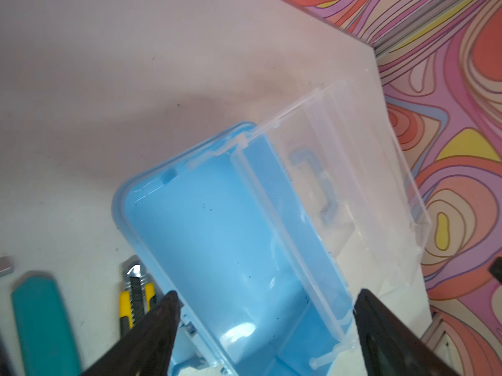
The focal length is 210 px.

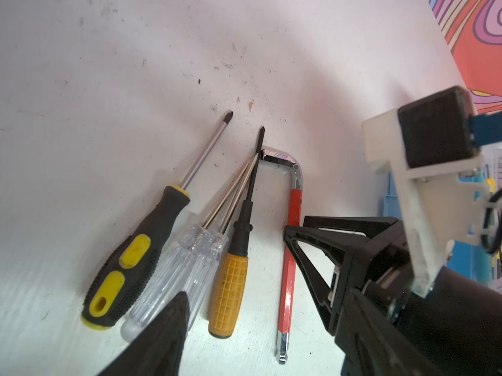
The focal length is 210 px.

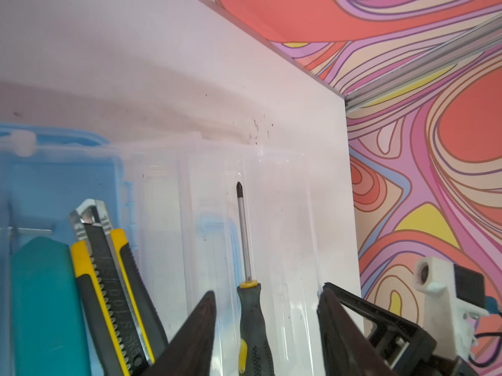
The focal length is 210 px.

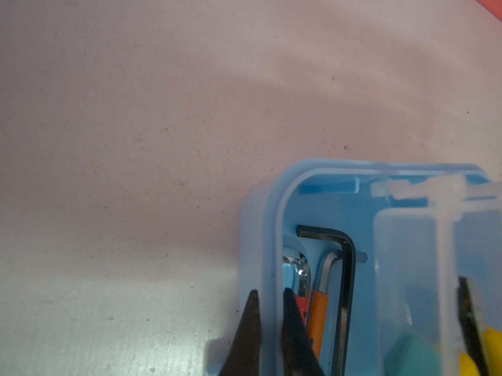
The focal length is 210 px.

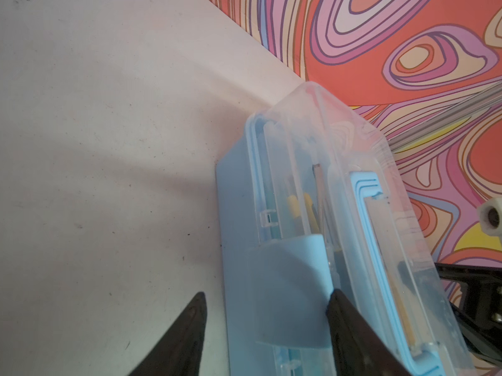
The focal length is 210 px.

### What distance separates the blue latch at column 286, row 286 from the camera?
approximately 105mm

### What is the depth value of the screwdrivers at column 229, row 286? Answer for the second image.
approximately 159mm

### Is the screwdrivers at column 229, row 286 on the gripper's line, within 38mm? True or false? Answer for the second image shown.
false

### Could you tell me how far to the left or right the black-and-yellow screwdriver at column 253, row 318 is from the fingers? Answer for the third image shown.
left 9mm

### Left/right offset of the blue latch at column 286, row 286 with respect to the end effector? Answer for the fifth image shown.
right 11mm

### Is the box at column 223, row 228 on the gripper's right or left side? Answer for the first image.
left

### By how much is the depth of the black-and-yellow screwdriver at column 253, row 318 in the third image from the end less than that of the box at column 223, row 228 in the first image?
108mm

